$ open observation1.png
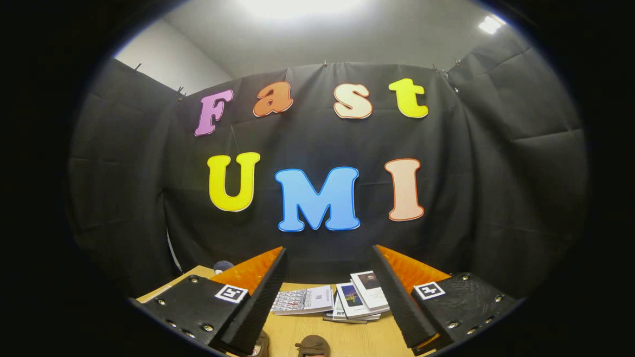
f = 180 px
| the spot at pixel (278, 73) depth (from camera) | 880 mm |
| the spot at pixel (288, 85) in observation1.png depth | 850 mm |
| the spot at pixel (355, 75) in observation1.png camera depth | 823 mm |
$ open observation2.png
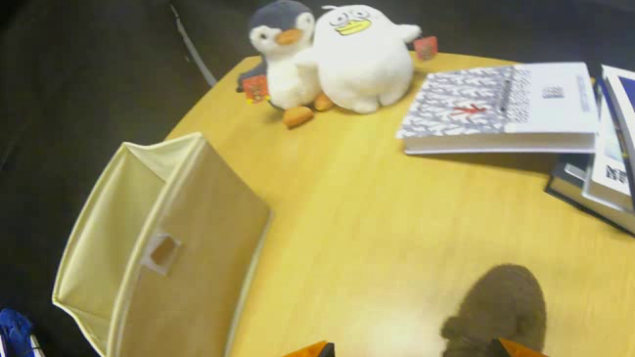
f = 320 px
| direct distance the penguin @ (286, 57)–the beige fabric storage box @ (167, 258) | 358 mm |
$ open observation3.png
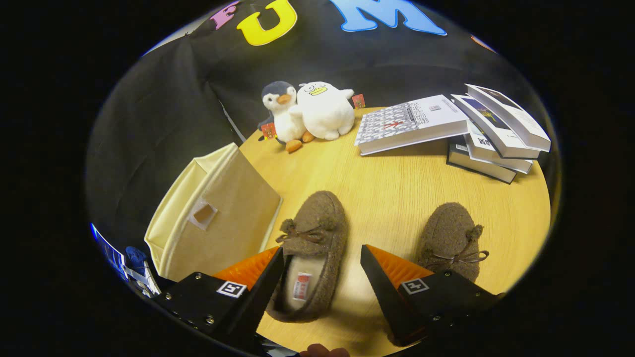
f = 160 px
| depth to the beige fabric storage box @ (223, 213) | 199 mm |
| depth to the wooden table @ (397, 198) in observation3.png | 250 mm |
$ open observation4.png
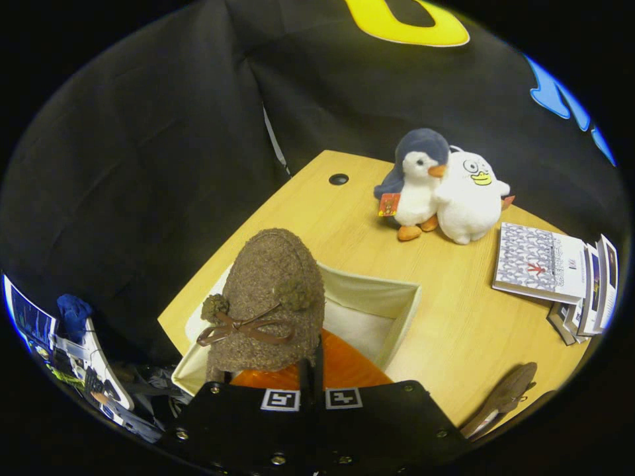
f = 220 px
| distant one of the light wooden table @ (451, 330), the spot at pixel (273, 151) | the spot at pixel (273, 151) |
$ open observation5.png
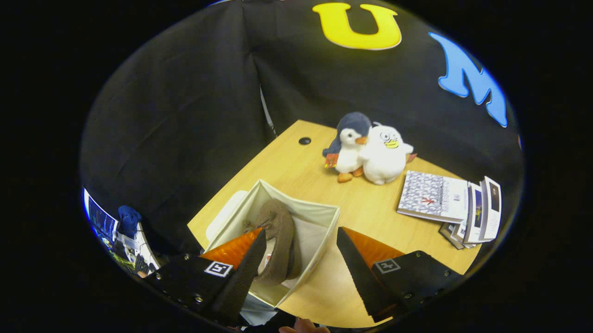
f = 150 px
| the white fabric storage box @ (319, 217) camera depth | 326 mm |
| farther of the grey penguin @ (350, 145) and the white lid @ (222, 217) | the white lid |
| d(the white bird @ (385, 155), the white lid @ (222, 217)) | 569 mm |
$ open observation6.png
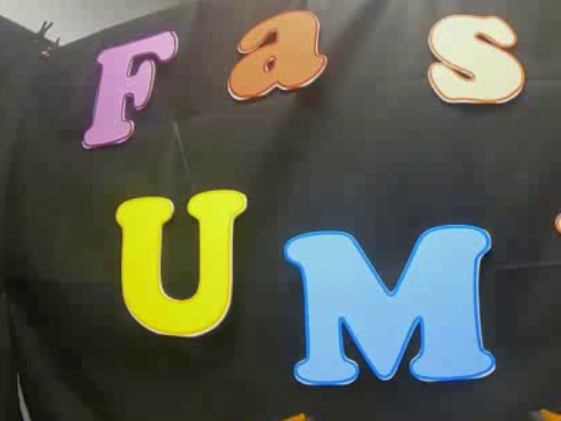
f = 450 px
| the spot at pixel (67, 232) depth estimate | 1045 mm |
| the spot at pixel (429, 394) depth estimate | 657 mm |
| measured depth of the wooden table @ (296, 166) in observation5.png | 569 mm |
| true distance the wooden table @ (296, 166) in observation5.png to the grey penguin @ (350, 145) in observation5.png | 235 mm |
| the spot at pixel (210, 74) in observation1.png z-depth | 1923 mm |
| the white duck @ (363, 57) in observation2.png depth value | 422 mm |
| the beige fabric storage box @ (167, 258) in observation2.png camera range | 274 mm |
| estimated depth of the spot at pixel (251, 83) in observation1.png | 892 mm |
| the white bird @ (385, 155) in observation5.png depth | 371 mm |
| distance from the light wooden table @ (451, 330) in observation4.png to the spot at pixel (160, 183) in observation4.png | 953 mm |
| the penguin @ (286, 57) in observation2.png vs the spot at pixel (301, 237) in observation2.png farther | the penguin @ (286, 57) in observation2.png |
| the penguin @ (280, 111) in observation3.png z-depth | 397 mm |
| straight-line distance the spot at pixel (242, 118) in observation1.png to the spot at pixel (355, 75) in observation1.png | 677 mm |
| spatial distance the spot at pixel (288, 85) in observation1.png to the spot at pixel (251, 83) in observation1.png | 262 mm |
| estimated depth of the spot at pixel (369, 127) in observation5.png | 358 mm |
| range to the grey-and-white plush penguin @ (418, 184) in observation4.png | 341 mm |
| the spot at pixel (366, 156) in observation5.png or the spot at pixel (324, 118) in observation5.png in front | the spot at pixel (366, 156) in observation5.png |
